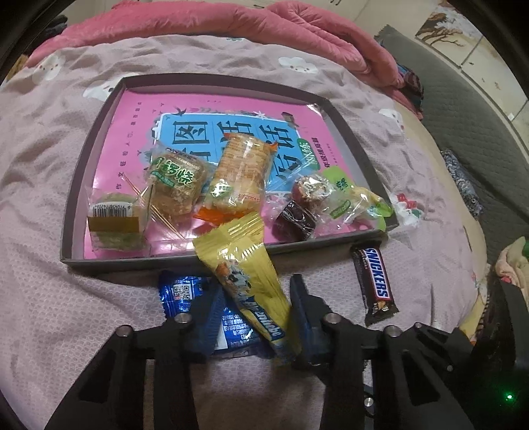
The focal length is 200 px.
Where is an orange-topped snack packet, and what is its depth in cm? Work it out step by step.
Pixel: (235, 190)
Edge pixels: (214, 172), (264, 190)
Size in pixels = √((264 - 214)² + (190 - 172)²) = 53 px
Actual size ≈ 4.0 cm
Distance = focal length × actual size / size in pixels = 200 × 4.0 / 53 = 15.1 cm
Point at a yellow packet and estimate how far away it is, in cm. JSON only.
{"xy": [232, 250], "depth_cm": 11.2}
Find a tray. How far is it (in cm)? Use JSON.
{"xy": [186, 111], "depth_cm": 19.8}
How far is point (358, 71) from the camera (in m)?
0.638
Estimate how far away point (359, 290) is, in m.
0.177
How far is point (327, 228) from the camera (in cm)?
16.3
